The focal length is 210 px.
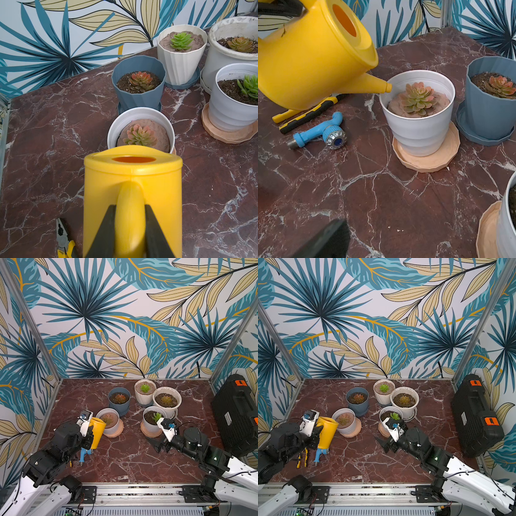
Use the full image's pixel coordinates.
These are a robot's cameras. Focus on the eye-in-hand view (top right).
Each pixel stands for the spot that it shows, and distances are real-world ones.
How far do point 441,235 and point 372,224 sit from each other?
108 millimetres

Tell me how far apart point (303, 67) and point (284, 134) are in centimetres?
27.0

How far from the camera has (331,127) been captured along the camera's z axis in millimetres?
451

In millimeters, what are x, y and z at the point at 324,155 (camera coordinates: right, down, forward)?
(-111, 45, 454)

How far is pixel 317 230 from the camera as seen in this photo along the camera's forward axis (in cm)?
36.5

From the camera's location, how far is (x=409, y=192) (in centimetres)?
37.3

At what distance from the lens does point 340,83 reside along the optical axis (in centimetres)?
28.9

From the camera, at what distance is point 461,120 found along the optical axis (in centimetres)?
44.5

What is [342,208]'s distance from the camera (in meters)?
0.38

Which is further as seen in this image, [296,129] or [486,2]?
[486,2]

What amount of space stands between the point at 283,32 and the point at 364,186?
0.809 ft

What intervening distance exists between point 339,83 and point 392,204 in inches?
7.83

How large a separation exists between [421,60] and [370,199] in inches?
16.69

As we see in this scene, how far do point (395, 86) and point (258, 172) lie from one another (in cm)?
28.0

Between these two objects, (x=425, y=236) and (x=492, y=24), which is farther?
(x=492, y=24)

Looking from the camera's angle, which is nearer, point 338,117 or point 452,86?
point 452,86

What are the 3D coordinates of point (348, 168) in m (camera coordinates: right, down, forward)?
(-0.065, 0.066, 0.426)

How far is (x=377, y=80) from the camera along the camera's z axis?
0.33 meters

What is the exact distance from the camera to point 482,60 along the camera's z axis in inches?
15.58

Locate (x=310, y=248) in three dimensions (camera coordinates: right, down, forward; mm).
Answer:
(-25, 38, 86)

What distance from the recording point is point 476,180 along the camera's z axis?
362 millimetres

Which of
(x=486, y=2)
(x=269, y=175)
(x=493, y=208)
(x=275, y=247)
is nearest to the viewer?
(x=493, y=208)

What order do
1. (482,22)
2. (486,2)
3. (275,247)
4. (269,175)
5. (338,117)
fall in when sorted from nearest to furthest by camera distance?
1. (275,247)
2. (269,175)
3. (338,117)
4. (486,2)
5. (482,22)
